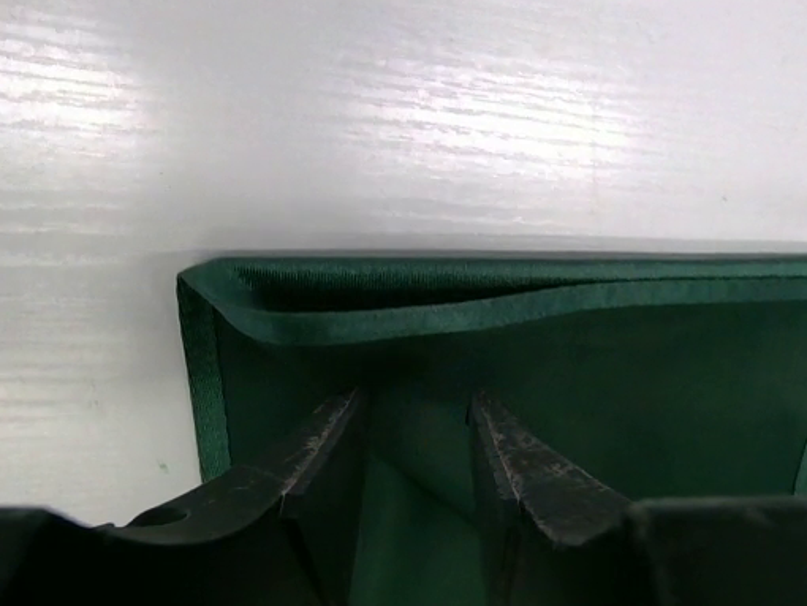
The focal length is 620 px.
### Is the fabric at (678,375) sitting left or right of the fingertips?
That's right.

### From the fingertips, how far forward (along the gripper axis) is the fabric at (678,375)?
Approximately 0.03 meters.

